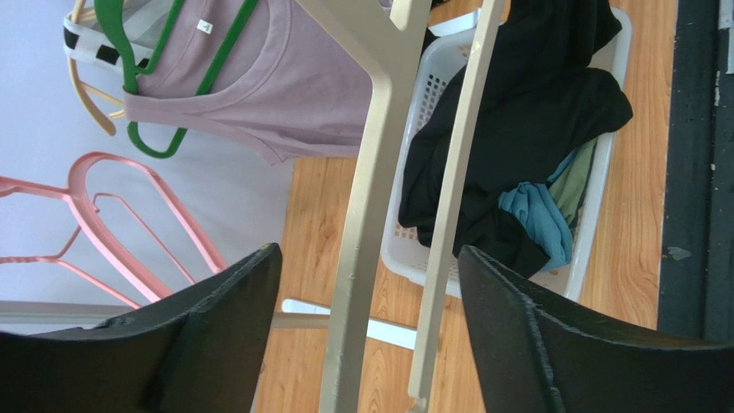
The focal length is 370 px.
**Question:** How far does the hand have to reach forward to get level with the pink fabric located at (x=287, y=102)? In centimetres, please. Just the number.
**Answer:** 37.3

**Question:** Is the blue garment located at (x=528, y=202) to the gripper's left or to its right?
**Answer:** right

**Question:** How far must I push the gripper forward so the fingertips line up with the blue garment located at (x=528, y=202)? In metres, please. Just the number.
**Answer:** 0.201

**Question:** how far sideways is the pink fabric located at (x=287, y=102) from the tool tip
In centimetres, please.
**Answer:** left 12.4

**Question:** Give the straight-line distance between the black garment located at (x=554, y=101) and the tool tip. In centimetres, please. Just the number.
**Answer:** 32.3

